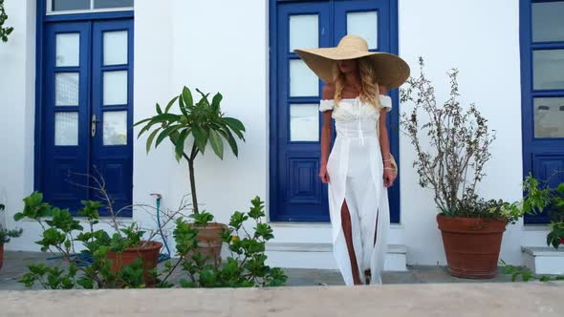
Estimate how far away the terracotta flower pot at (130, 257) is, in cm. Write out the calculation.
Edges: (106, 258), (158, 258)
Physical size ≈ 31.8 cm
Size in the image = 158 - 106 = 52 px
Focal length ≈ 440 px
Depth = focal length × physical size / size in the image = 440 × 31.8 / 52 = 269.1 cm
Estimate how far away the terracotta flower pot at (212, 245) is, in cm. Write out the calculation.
Edges: (212, 222), (212, 263)
Physical size ≈ 32.3 cm
Size in the image = 263 - 222 = 41 px
Depth = focal length × physical size / size in the image = 440 × 32.3 / 41 = 346.6 cm
